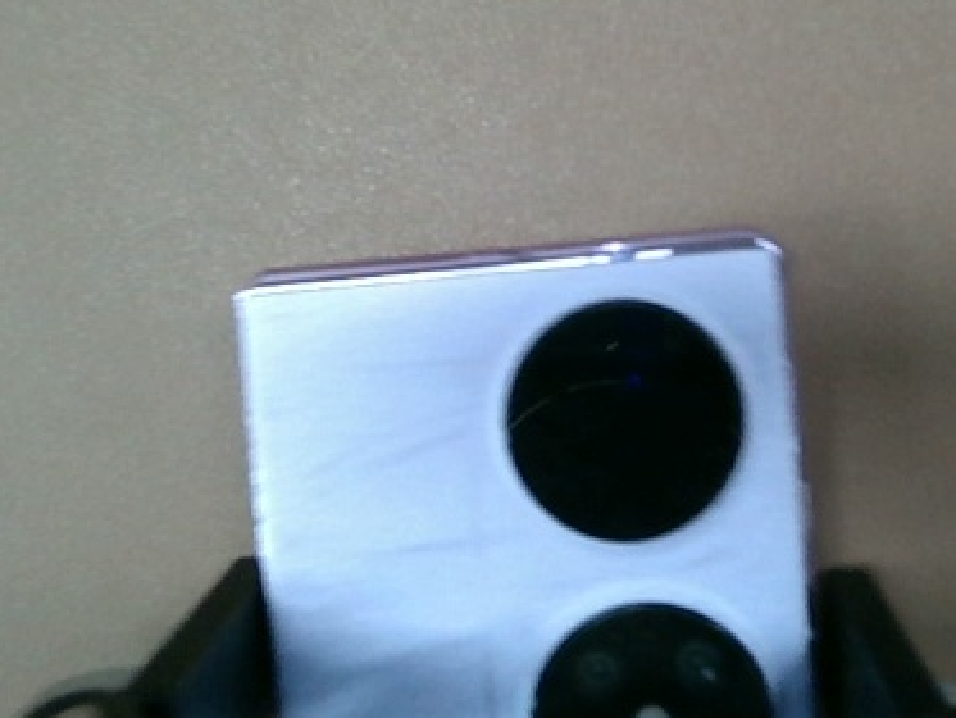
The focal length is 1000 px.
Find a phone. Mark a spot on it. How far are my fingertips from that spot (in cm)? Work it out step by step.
Where the fingertips would meet: pixel (561, 596), depth ≈ 16.4 cm
Phone: pixel (531, 493), depth ≈ 13.1 cm
Ahead = object depth - fingertip depth = 13.1 - 16.4 = -3.3 cm
Right of the fingertips ≈ -0.2 cm
Down from the fingertips ≈ -2.6 cm
Straight-line distance = √(ahead² + right² + down²) = √((-3.3)² + (-0.2)² + (-2.6)²) = 4.2 cm
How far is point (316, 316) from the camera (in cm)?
13.2
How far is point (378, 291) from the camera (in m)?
0.13
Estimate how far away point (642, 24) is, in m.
0.15
